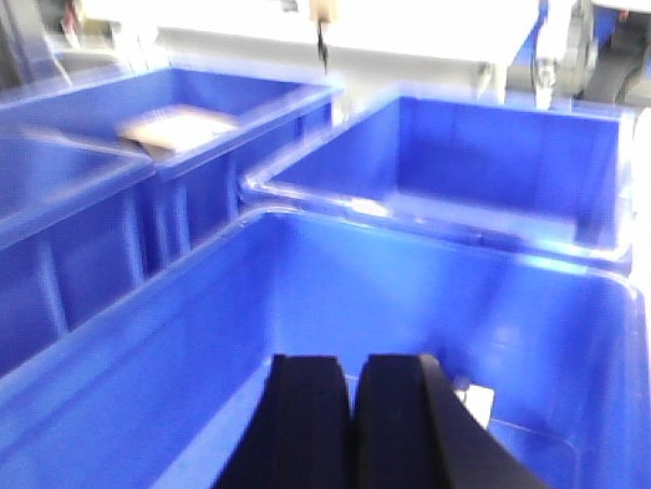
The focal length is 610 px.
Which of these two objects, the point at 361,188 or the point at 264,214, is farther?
the point at 361,188

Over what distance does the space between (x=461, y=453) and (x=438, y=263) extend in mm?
405

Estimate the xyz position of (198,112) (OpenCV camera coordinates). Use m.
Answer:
(-0.207, -0.216, 1.015)

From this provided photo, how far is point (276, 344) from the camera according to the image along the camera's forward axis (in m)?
0.577

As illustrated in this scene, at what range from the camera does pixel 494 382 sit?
1.644 ft

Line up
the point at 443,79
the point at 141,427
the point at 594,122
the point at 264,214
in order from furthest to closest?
1. the point at 443,79
2. the point at 594,122
3. the point at 264,214
4. the point at 141,427

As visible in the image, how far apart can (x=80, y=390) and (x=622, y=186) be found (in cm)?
54.3

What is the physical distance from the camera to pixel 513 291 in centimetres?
46.2

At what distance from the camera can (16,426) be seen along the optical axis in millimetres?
315

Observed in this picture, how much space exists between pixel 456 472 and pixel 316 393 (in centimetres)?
2.9

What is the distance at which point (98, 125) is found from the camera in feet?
3.016

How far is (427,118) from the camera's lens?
87.3cm

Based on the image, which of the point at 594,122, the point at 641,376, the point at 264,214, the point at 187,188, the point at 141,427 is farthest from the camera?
the point at 594,122

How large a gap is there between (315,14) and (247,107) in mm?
663

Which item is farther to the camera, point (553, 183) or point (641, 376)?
point (553, 183)

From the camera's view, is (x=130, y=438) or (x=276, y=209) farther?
(x=276, y=209)

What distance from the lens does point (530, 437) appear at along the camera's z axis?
49.4 cm

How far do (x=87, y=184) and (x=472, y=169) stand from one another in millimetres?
536

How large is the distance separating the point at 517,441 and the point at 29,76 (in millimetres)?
816

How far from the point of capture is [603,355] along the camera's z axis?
42.6cm

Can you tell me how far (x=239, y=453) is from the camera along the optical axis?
8.9cm

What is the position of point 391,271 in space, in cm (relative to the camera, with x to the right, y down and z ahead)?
(5.4, 2.2, 50.0)

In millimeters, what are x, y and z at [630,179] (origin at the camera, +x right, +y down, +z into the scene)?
(329, -70, 656)
